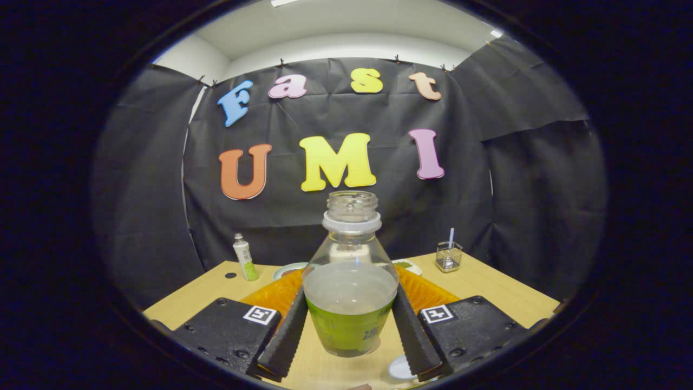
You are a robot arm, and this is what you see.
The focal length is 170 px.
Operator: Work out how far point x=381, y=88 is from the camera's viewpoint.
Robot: 76.8 cm
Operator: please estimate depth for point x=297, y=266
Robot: 65.2 cm
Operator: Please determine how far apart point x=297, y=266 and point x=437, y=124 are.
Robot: 105.2 cm
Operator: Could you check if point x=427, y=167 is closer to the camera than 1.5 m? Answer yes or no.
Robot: yes
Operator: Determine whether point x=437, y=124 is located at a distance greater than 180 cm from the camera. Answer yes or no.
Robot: no
